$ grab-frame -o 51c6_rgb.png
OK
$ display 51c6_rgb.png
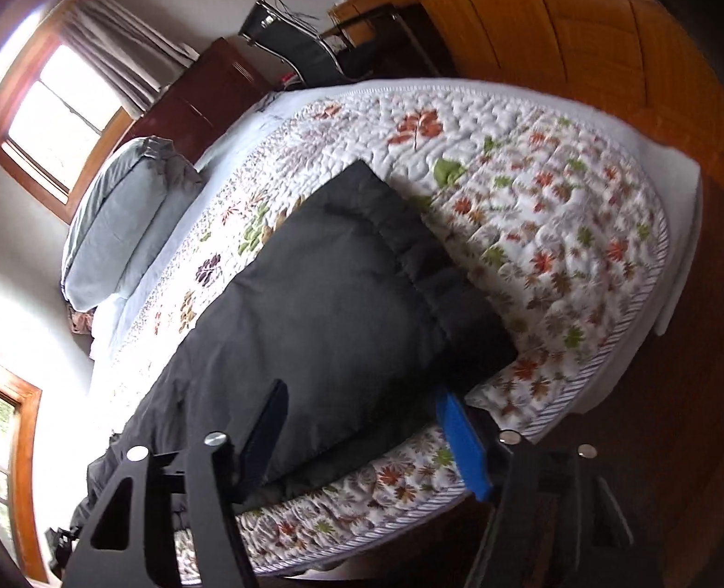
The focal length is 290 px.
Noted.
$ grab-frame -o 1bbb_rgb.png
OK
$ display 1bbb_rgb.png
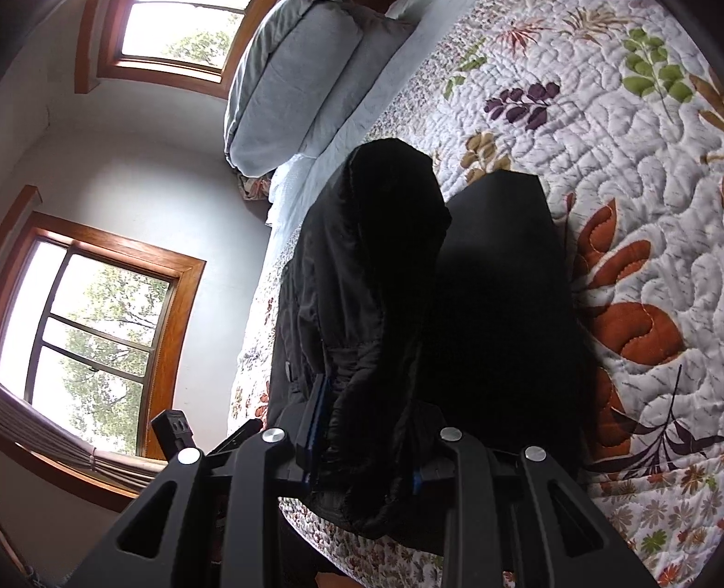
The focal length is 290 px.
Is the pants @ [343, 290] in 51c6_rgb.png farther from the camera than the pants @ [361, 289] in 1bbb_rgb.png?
yes
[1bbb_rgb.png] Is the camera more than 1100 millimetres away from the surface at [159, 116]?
yes
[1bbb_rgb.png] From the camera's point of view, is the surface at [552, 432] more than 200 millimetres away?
no
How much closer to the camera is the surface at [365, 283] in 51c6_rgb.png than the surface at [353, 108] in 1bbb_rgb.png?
583 millimetres
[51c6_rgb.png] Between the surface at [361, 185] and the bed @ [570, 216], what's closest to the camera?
the bed @ [570, 216]
